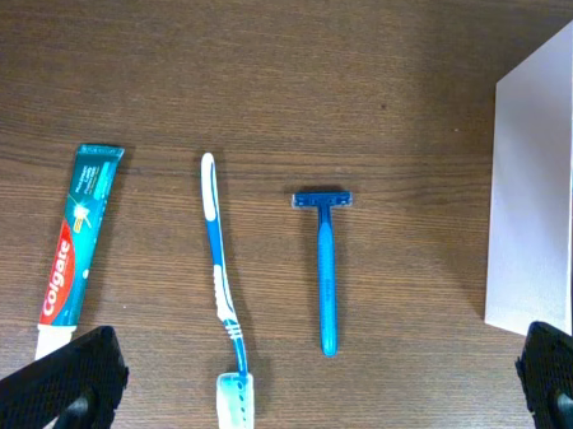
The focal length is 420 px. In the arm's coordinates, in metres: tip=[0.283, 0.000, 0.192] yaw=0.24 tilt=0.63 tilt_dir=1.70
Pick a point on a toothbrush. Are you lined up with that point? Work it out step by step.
Toothbrush: pixel (236, 383)
Spot straight below the gripper: (300, 297)
Offset right in the picture ≈ -0.041 m
Offset up in the picture ≈ -0.056 m
Picture right, in the arm's axes = (cos(yaw), sin(yaw)) = (cos(0.24), sin(0.24)) = (0.971, 0.238)
Picture up, in the arm's axes = (-sin(yaw), cos(yaw)) = (-0.238, 0.971)
Move = offset right * picture right + offset up * picture up = -0.041 * (0.971, 0.238) + (-0.056) * (-0.238, 0.971) = (-0.026, -0.064) m
Goal = tip + move = (0.283, 0.000) + (-0.026, -0.064) = (0.257, -0.064) m
Distance to move = sqrt((-0.026)^2 + (-0.064)^2) = 0.069 m
Lined up (within 0.02 m)? 0.069 >= 0.02, so no
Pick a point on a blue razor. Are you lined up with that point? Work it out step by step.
Blue razor: pixel (322, 200)
Spot straight below the gripper: (300, 297)
Offset right in the picture ≈ 0.014 m
Offset up in the picture ≈ 0.067 m
Picture right, in the arm's axes = (cos(yaw), sin(yaw)) = (cos(0.24), sin(0.24)) = (0.971, 0.238)
Picture up, in the arm's axes = (-sin(yaw), cos(yaw)) = (-0.238, 0.971)
Move = offset right * picture right + offset up * picture up = 0.014 * (0.971, 0.238) + 0.067 * (-0.238, 0.971) = (-0.002, 0.068) m
Goal = tip + move = (0.283, 0.000) + (-0.002, 0.068) = (0.281, 0.068) m
Distance to move = sqrt((-0.002)^2 + 0.068^2) = 0.068 m
Lined up (within 0.02 m)? 0.068 >= 0.02, so no
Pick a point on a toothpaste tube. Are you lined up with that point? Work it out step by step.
Toothpaste tube: pixel (97, 157)
Spot straight below the gripper: (300, 297)
Offset right in the picture ≈ -0.144 m
Offset up in the picture ≈ 0.095 m
Picture right, in the arm's axes = (cos(yaw), sin(yaw)) = (cos(0.24), sin(0.24)) = (0.971, 0.238)
Picture up, in the arm's axes = (-sin(yaw), cos(yaw)) = (-0.238, 0.971)
Move = offset right * picture right + offset up * picture up = -0.144 * (0.971, 0.238) + 0.095 * (-0.238, 0.971) = (-0.162, 0.058) m
Goal = tip + move = (0.283, 0.000) + (-0.162, 0.058) = (0.121, 0.058) m
Distance to move = sqrt((-0.162)^2 + 0.058^2) = 0.172 m
Lined up (within 0.02 m)? 0.172 >= 0.02, so no
